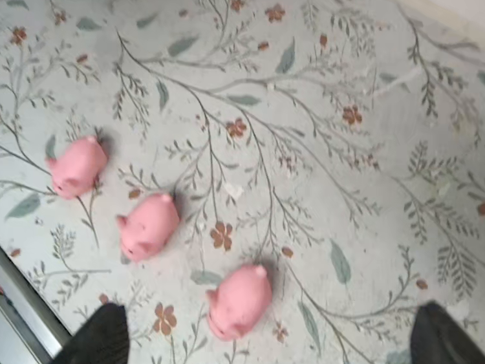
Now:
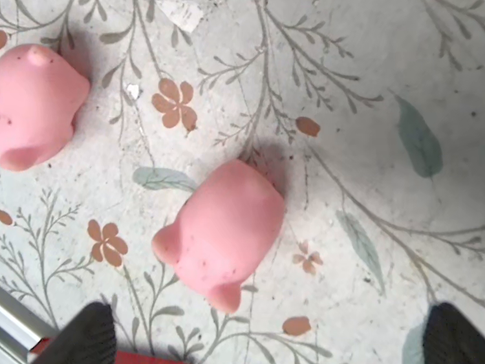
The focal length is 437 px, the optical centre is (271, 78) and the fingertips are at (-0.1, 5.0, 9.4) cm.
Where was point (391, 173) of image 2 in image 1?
[326, 280]
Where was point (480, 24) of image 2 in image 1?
[366, 208]
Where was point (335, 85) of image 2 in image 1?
[302, 231]
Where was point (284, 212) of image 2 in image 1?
[271, 300]
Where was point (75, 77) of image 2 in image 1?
[175, 215]
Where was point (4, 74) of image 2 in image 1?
[148, 203]
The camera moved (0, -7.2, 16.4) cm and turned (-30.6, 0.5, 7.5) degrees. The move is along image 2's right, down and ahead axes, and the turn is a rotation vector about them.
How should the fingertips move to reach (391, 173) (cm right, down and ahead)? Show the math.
Match in image 1: (326, 280)
Lens distortion: small, but non-square pixels can throw off triangulation
Depth ≈ 14.2 cm
Right of the camera ≈ 3.9 cm
Down from the camera ≈ 2.9 cm
From the fingertips = (right, down, depth) − fingertips = (3.9, 2.9, 14.2) − (-0.1, 5.0, 9.4) = (4.0, -2.1, 4.8) cm
If I closed now, would that point be between the fingertips? no
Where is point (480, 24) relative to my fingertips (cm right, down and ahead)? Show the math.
Match in image 1: (366, 208)
Lens distortion: small
With the camera's turn undone = (366, 208) rotated by (30.6, -0.5, -7.5) degrees = (362, -44)
Shift in x = 362 − 480 = -118 px
Pixels from centre = 362 − 271 = 91 px
Depth = (focal length × move right − pixels from centre × move ahead) / shift = (437 × 0 − 91 × 16.4) / (-118) = (0 − 1492.4) / (-118) = -1492.4 / (-118) = 12.6 cm
Right of the camera = (x − centre x) × depth / focal length = (480 − 271) × 12.6 / 437 = 6.0 cm
Down from the camera = (y − centre y) × depth / focal length = (24 − 78) × 12.6 / 437 = -1.6 cm
From the fingertips = (right, down, depth) − fingertips = (6.0, -1.6, 12.6) − (-0.1, 5.0, 9.4) = (6.1, -6.6, 3.2) cm
If I closed now, would that point be between the fingertips? no
